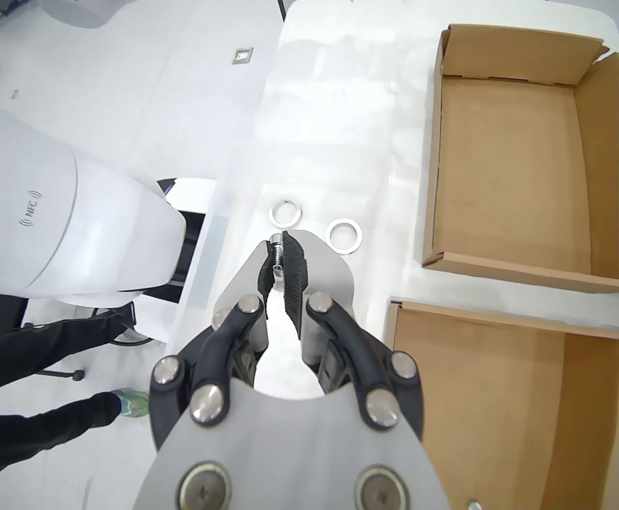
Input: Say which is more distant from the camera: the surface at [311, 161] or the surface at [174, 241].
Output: For the surface at [311, 161] versus the surface at [174, 241], the deeper object is the surface at [174, 241].
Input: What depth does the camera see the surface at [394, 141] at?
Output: Relative to the camera, the surface at [394, 141] sits at a depth of 330 millimeters.
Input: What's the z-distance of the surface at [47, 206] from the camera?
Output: From the lens, the surface at [47, 206] is about 243 millimeters away.
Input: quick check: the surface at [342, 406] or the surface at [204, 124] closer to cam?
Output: The nearer to the camera, of the surface at [342, 406] and the surface at [204, 124], is the surface at [342, 406].
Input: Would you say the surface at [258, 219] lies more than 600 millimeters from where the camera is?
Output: Nope.
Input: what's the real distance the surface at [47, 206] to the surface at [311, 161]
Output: The distance from the surface at [47, 206] to the surface at [311, 161] is 328 millimeters.
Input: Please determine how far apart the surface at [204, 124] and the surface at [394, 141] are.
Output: The estimated distance from the surface at [394, 141] to the surface at [204, 124] is 1245 millimeters.
